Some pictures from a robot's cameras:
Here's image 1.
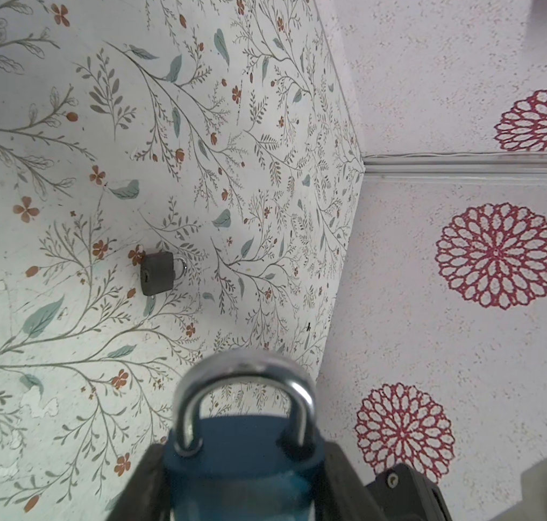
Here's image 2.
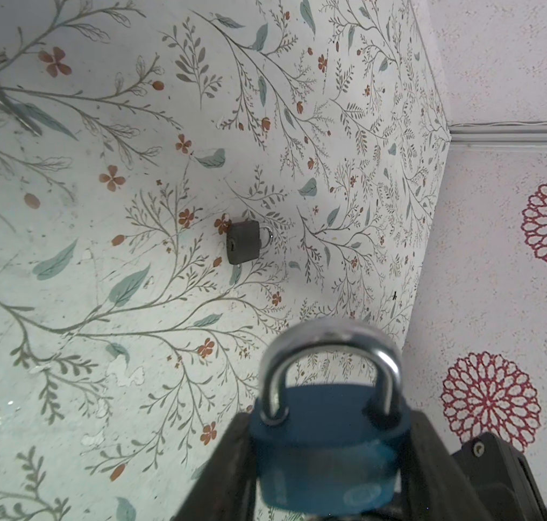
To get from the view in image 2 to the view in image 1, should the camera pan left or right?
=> right
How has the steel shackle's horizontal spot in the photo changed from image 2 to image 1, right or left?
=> left
